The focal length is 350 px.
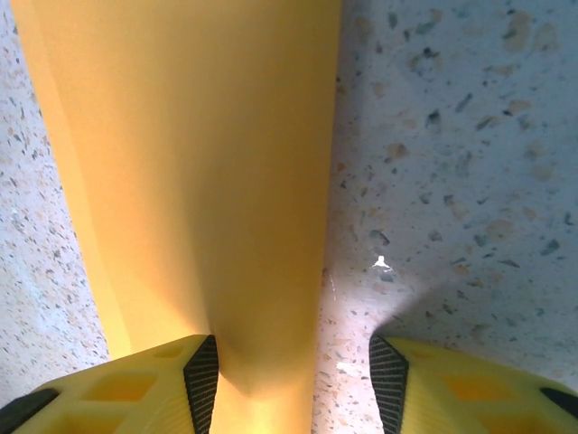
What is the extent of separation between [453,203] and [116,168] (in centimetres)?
8.9

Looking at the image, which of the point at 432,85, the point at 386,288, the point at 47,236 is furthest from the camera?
the point at 47,236

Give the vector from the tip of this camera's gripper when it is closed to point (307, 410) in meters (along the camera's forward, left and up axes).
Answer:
(0.020, -0.004, -0.027)

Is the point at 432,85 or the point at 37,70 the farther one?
the point at 37,70

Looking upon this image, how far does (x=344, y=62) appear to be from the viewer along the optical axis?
67mm

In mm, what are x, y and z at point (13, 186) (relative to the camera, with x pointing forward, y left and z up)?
(132, 104, 13)

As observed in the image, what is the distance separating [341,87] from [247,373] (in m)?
0.086

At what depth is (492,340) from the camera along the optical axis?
0.078m

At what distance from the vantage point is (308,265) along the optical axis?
0.088m

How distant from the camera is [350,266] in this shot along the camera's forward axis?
0.085m

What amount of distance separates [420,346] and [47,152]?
126mm

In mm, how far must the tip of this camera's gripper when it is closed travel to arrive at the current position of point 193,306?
36

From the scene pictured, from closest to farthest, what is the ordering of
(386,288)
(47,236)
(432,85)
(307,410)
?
1. (432,85)
2. (386,288)
3. (307,410)
4. (47,236)

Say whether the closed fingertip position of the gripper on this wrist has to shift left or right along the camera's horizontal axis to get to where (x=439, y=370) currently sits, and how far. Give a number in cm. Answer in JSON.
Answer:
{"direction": "right", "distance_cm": 2.8}

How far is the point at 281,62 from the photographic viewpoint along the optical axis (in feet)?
0.226

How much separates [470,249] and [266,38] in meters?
0.058

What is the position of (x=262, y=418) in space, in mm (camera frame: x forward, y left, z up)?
(115, 9, -64)

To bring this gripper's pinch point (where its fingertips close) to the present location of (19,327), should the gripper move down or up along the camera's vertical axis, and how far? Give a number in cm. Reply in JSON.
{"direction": "down", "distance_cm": 2.2}

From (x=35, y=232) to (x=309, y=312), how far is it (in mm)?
116

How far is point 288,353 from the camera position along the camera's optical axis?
0.333ft

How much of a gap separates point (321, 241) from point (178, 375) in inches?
1.66

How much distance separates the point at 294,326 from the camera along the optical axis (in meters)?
0.097

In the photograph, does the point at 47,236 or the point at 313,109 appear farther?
the point at 47,236

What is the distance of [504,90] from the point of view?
0.058 m

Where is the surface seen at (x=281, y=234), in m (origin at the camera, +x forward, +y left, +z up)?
(0.086, 0.002, -0.003)

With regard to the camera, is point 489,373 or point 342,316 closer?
point 489,373

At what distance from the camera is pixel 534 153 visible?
0.060 meters
